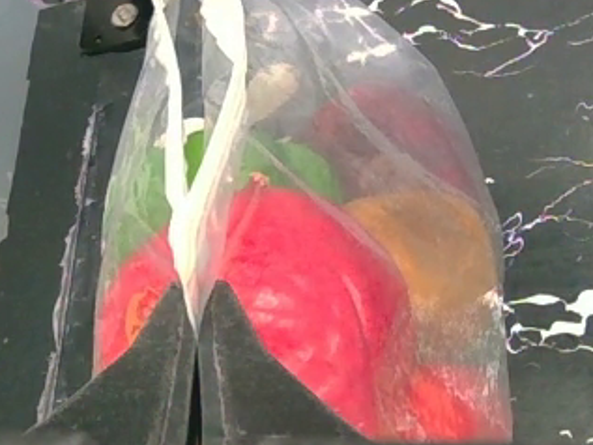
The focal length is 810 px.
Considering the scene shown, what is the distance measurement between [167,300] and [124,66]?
1.384 ft

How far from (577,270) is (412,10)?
18.0 cm

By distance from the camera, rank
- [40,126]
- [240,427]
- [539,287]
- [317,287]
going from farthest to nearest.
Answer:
[40,126] > [539,287] > [317,287] > [240,427]

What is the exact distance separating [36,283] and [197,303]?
36.7 cm

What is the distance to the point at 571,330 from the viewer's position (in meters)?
0.370

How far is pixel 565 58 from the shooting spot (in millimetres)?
429

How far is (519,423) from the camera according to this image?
35.9cm

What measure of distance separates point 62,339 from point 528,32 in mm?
304

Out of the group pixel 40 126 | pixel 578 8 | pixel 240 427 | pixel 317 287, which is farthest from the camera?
pixel 40 126

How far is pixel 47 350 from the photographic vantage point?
0.445 metres

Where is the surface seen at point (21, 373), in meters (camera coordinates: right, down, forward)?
(-0.154, 0.084, 0.443)

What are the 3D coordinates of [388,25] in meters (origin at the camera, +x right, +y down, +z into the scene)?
(0.049, -0.108, 0.447)

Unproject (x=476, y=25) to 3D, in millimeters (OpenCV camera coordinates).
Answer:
(97, -109, 454)

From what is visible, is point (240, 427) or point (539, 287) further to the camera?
point (539, 287)

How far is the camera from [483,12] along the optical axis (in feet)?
1.498

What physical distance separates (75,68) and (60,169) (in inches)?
3.14

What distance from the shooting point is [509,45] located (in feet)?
1.450

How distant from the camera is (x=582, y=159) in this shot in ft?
1.320

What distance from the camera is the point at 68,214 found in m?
0.483

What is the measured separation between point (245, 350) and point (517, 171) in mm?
325

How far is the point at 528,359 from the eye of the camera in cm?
37.0

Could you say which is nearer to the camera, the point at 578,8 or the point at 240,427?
the point at 240,427
